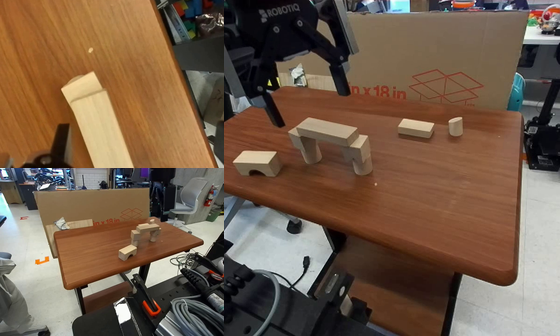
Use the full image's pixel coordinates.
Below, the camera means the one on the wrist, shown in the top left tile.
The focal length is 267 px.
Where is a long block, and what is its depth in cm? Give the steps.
Pixel: (106, 142)
Edges: (88, 151), (123, 138)
Size in pixels = √((123 - 88)² + (151 - 138)²) = 37 px
True size ≈ 2.9 cm
Depth = focal length · true size / size in pixels = 267 · 2.9 / 37 = 20.9 cm
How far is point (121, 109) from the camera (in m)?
0.280
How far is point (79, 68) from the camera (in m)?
0.272
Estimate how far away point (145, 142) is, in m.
0.285
